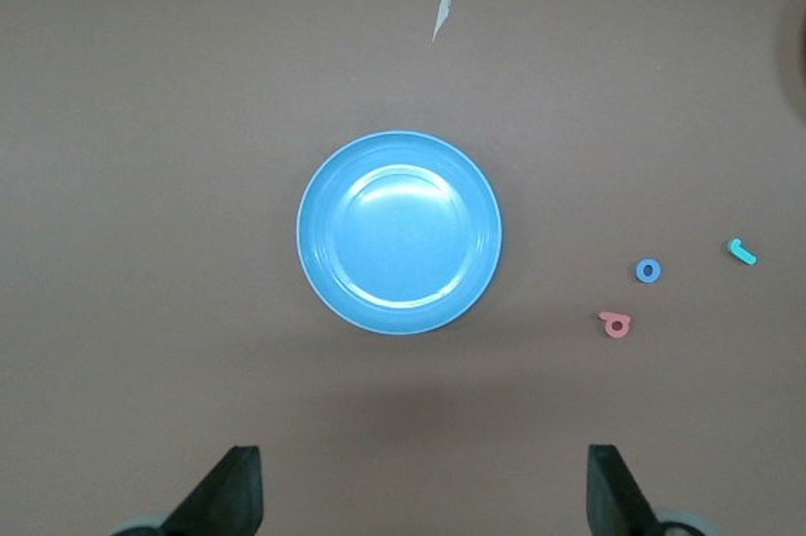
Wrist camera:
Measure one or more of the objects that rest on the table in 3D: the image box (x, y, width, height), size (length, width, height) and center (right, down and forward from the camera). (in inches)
- blue plate: [297, 131, 205, 204]; [7.6, 7.6, 0.7]; [-0.1, -1.3, 21.7] in

